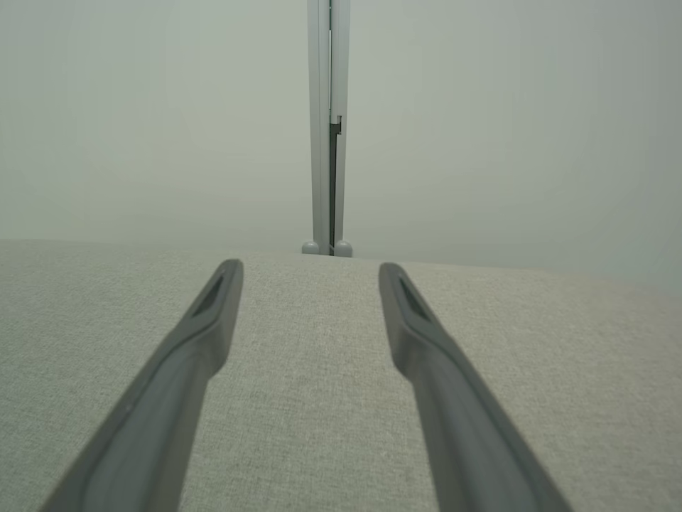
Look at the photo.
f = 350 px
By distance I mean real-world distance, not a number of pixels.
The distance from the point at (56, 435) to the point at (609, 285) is 53.7 cm.
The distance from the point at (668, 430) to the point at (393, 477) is 18.9 cm.
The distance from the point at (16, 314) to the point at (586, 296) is 58.5 cm.
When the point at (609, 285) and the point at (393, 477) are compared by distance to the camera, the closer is the point at (393, 477).
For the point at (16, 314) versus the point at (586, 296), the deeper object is the point at (586, 296).
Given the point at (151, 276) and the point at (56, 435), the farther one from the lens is the point at (151, 276).
